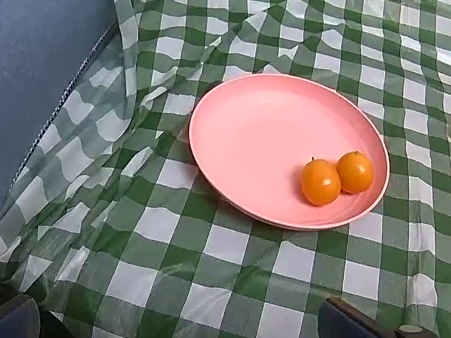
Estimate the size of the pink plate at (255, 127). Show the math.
Actual size ≈ 19.6 cm
Opposite edges: (190, 119), (386, 184)
Apparent size = √((386 - 190)² + (184 - 119)²) = 206 px
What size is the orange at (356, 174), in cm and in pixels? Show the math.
Actual size ≈ 3.7 cm
Opposite edges: (351, 152), (360, 192)
Apparent size = √((360 - 351)² + (192 - 152)²) = 41 px
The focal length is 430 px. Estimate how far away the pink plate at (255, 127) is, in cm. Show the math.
Distance from the camera = focal length × actual size / apparent size = 430 × 19.6 / 206 = 40.9 cm
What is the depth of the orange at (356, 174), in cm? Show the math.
Distance from the camera = focal length × actual size / apparent size = 430 × 3.7 / 41 = 38.8 cm
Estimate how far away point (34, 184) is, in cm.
32.9
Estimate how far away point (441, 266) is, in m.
0.335
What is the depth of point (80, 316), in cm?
31.3
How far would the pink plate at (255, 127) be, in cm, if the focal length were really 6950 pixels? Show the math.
Distance from the camera = focal length × actual size / apparent size = 6950 × 19.6 / 206 = 661.3 cm
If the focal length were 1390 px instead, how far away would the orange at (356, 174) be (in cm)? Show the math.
Distance from the camera = focal length × actual size / apparent size = 1390 × 3.7 / 41 = 125.4 cm
